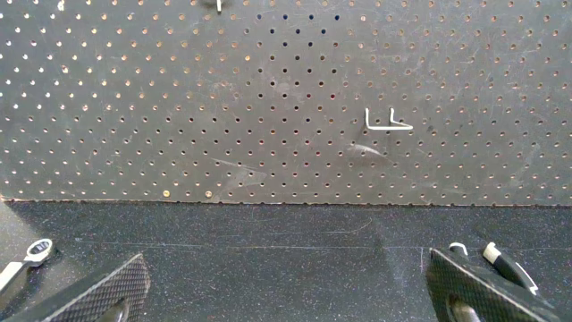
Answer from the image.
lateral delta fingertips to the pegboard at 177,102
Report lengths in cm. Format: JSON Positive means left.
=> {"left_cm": 12.8}
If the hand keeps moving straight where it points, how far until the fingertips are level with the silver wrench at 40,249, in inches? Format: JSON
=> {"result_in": 5.3}
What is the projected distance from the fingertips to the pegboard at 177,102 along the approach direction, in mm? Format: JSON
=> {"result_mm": 234}
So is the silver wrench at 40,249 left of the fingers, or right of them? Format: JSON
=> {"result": "left"}
